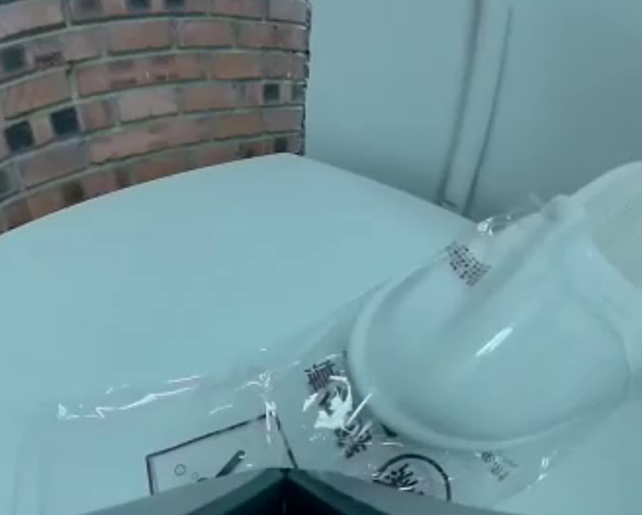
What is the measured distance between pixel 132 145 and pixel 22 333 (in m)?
0.418

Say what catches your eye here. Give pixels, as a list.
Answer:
- clear plastic bag (210, 425)

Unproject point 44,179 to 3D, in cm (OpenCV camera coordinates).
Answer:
(-44.5, -15.9, 37.7)

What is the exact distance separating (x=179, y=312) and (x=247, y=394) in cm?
9.3

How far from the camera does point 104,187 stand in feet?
1.517

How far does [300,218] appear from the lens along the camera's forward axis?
0.367 m

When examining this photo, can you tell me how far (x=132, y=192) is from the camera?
0.431 m

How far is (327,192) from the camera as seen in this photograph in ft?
1.507

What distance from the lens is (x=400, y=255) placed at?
1.026 feet

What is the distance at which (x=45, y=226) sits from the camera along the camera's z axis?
32.9 centimetres

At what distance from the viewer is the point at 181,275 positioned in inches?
9.69

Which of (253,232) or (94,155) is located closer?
(253,232)

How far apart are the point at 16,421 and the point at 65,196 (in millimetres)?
453

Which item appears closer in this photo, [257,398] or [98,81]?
[257,398]

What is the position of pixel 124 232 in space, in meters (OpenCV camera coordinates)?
(-0.231, -0.040, 0.314)

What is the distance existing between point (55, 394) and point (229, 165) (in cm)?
51.1

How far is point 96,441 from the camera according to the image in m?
0.109
